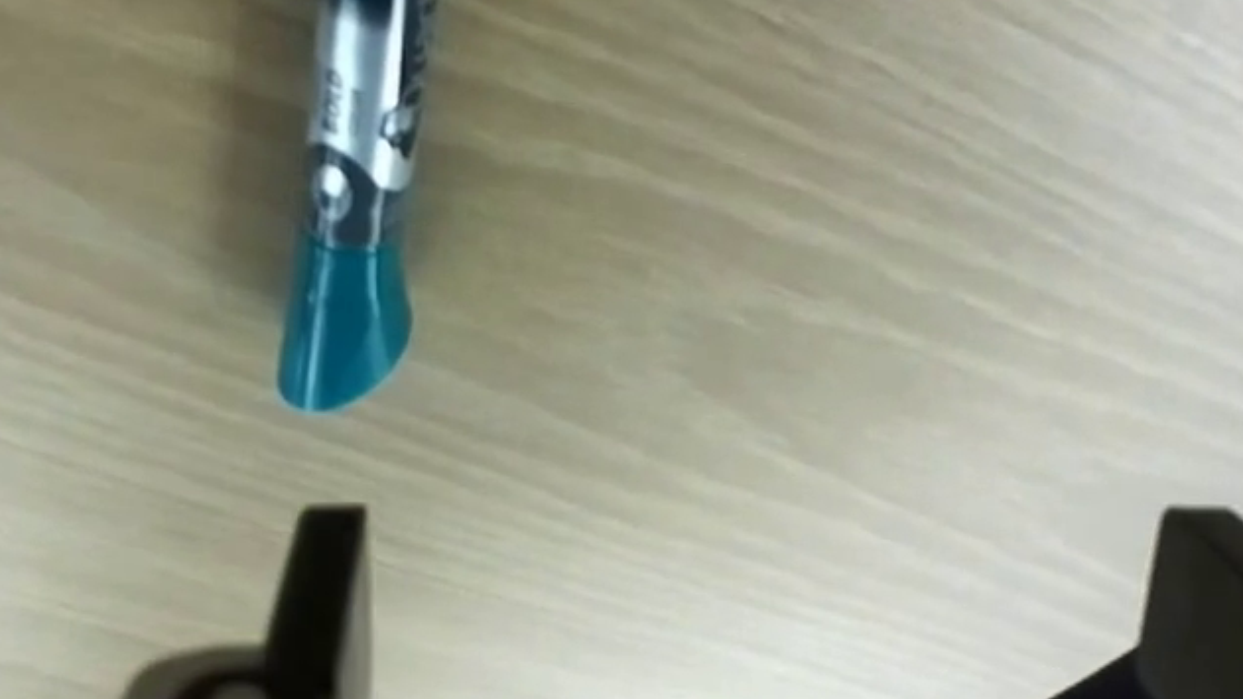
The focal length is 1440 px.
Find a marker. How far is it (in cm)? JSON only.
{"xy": [379, 162], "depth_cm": 20.4}
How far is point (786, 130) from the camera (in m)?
0.223
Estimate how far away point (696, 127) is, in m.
0.221
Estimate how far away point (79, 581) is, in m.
0.300
